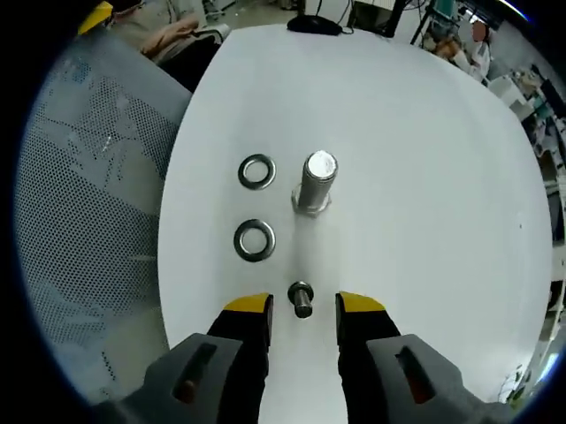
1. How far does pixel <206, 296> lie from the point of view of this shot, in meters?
The camera is 0.146 meters from pixel <206, 296>.
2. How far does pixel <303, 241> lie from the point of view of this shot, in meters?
The camera is 0.161 meters from pixel <303, 241>.
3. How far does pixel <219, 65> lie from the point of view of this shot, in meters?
The camera is 0.220 meters from pixel <219, 65>.
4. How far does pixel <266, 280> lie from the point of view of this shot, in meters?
The camera is 0.152 meters from pixel <266, 280>.
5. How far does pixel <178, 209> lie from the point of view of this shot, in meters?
The camera is 0.164 meters from pixel <178, 209>.
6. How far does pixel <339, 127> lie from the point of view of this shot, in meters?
The camera is 0.189 meters from pixel <339, 127>.
